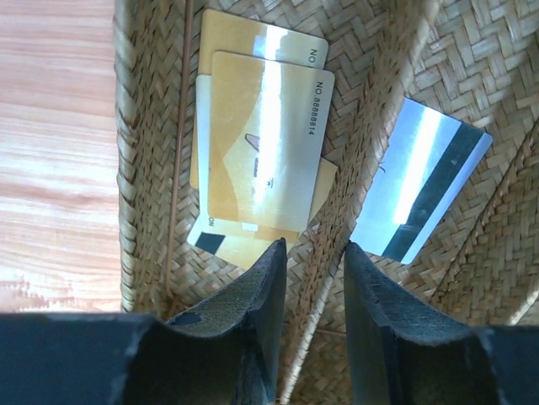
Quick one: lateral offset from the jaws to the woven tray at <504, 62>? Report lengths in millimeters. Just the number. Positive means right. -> +82
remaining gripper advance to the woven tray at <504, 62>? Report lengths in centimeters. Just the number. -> 6.6
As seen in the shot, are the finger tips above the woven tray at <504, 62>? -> no
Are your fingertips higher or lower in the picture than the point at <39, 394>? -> higher
